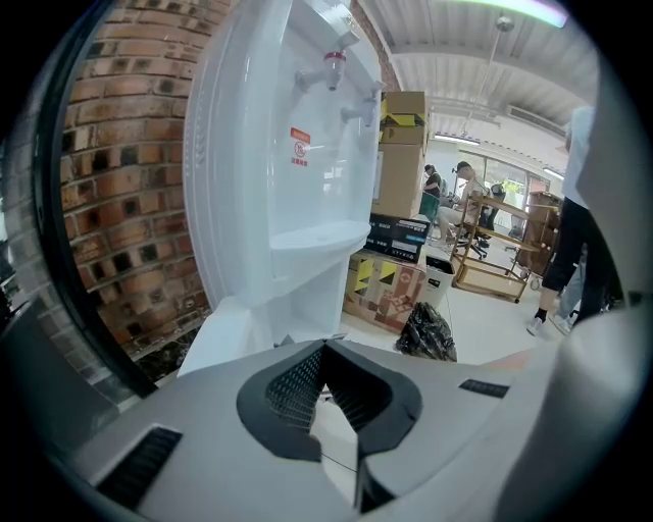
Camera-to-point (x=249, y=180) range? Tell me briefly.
10.4 centimeters or so.
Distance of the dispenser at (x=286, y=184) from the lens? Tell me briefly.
That's 18.9 centimeters.
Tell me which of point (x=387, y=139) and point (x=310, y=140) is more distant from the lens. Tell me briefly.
point (x=387, y=139)
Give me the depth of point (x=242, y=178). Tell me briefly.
10.0 centimeters, roughly.
